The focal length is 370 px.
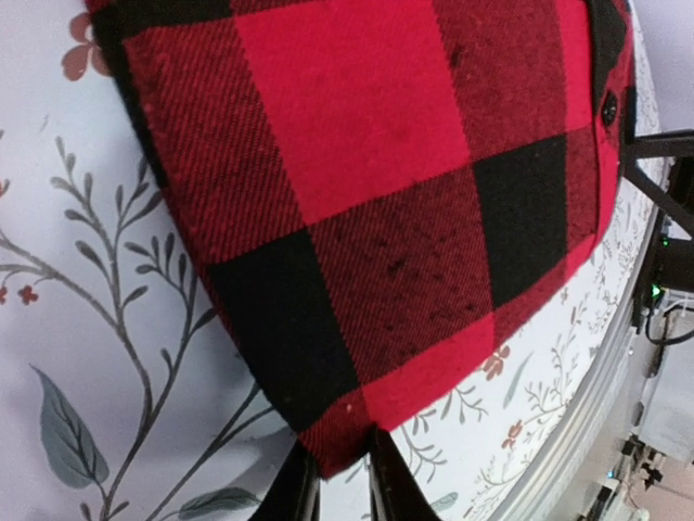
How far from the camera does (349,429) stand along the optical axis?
0.081m

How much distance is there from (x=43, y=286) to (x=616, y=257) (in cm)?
32.8

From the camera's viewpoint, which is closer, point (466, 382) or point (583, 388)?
point (466, 382)

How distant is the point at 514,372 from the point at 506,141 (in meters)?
0.117

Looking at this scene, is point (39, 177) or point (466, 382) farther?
point (466, 382)

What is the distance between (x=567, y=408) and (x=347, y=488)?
230 mm

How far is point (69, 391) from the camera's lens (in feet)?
0.194

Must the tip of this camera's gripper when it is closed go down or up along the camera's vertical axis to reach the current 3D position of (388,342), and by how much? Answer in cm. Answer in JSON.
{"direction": "up", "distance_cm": 3.2}

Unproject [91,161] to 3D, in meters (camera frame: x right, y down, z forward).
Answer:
(-0.048, -0.018, 0.058)

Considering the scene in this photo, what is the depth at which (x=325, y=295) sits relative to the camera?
74mm

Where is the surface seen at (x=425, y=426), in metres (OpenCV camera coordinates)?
(0.030, 0.062, 0.122)

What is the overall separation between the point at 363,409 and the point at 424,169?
0.059 meters

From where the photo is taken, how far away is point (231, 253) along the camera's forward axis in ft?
0.211

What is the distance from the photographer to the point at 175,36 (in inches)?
1.98

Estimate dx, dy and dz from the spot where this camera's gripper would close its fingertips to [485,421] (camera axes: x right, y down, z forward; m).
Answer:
(0.064, 0.023, 0.054)

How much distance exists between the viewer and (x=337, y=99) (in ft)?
0.211

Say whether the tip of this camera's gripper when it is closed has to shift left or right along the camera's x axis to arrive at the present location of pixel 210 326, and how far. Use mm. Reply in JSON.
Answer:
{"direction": "left", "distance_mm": 29}

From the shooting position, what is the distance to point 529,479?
0.203 m

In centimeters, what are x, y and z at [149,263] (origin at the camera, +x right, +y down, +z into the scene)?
(-3.9, 0.1, 6.7)

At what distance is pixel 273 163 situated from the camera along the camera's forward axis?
0.063m

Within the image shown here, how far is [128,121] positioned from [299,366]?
0.200ft

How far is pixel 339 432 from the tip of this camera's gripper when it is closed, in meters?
0.016

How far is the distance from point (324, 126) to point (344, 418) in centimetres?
6.6

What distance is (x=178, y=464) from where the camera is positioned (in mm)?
74

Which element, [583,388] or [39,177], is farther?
[583,388]

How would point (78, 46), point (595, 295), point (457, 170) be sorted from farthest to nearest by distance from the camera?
point (595, 295)
point (457, 170)
point (78, 46)

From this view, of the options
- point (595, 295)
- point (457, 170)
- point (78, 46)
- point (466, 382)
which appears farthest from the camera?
point (595, 295)
